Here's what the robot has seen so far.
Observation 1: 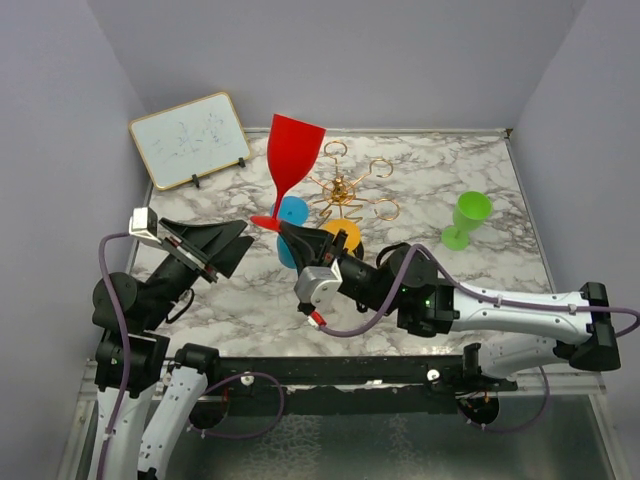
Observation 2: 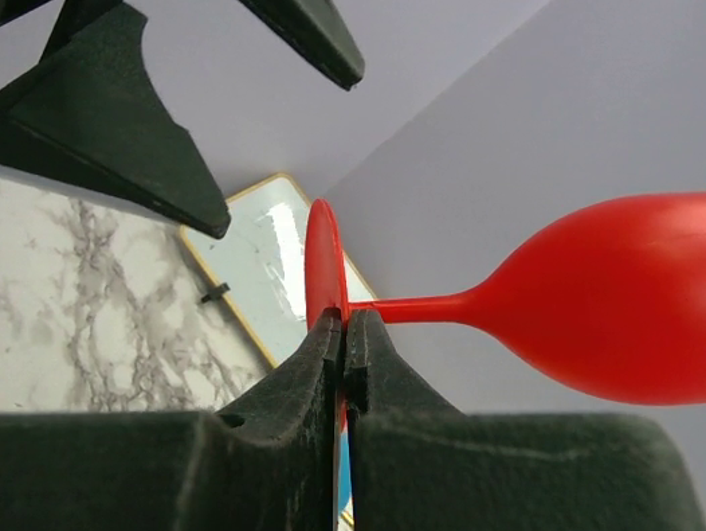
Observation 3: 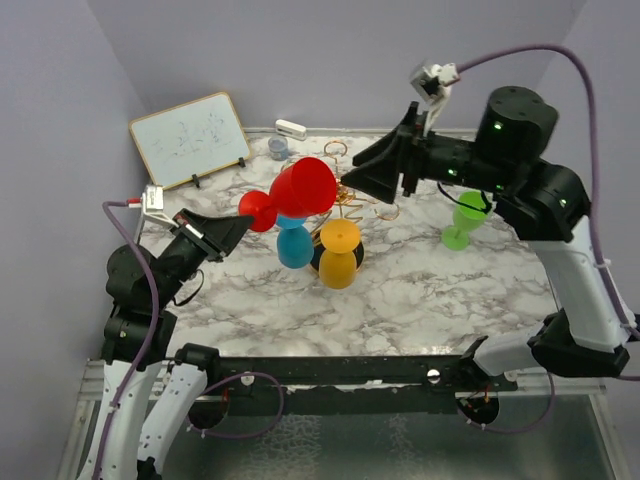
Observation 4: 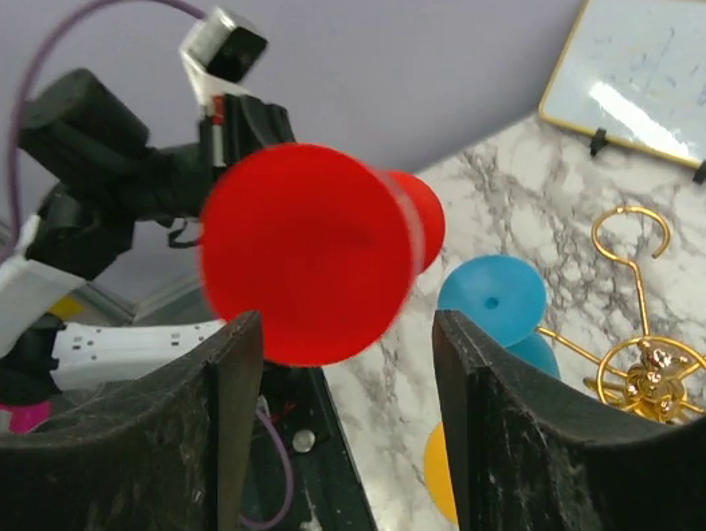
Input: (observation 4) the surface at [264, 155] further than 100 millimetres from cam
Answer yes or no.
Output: Yes.
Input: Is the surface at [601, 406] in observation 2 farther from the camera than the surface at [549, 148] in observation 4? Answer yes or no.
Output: No.
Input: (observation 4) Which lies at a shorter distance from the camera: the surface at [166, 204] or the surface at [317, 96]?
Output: The surface at [166, 204].
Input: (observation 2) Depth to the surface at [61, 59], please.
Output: 173 millimetres.
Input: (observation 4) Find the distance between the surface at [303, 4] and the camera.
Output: 657 millimetres.
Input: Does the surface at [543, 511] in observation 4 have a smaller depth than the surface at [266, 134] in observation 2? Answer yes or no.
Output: Yes.
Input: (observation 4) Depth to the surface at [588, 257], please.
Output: 686 millimetres.
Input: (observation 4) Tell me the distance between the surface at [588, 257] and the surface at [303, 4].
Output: 491 millimetres.
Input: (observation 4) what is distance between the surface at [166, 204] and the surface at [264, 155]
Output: 236 millimetres.
